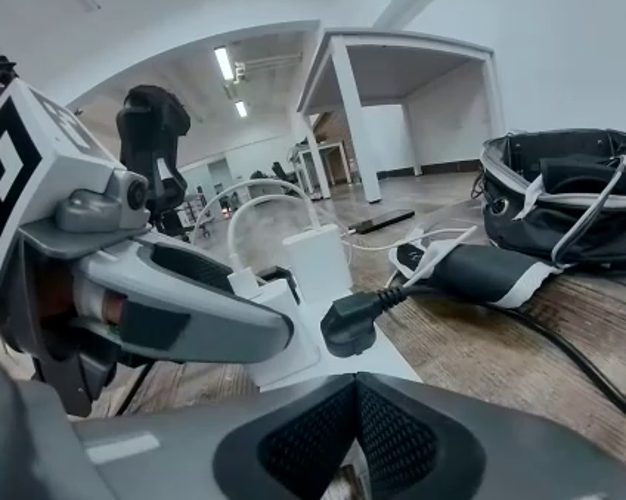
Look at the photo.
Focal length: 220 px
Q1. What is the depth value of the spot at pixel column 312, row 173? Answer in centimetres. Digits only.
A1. 442.6

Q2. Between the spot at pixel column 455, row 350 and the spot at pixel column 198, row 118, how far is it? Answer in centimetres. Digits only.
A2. 709.2

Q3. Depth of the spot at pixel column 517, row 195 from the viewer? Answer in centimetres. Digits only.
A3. 19.4

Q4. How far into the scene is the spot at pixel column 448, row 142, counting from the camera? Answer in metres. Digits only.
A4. 1.436

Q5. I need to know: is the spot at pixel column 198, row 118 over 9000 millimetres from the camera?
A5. no

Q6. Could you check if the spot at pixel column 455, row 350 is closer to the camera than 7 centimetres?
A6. no

